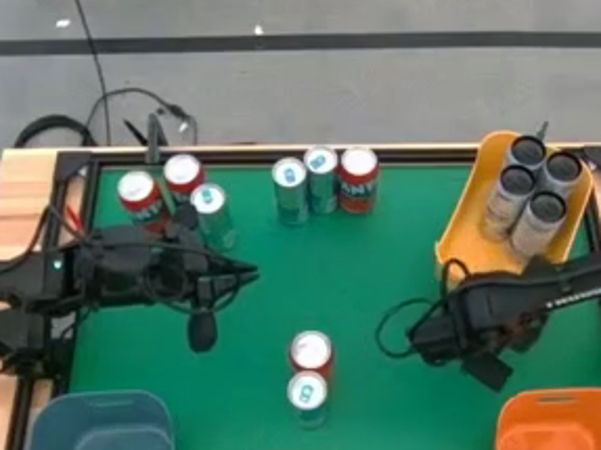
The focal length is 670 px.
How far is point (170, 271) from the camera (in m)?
0.80
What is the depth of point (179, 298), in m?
0.84
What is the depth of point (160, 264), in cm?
81.7
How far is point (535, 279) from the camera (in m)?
0.72
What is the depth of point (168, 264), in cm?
80.0
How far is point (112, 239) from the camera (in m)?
0.74
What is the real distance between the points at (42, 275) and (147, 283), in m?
0.12
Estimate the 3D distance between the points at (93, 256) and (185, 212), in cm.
16.3
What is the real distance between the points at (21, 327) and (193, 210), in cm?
28.5
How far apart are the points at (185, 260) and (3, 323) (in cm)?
30.5
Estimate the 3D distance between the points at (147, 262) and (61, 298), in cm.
10.7
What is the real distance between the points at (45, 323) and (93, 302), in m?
0.18
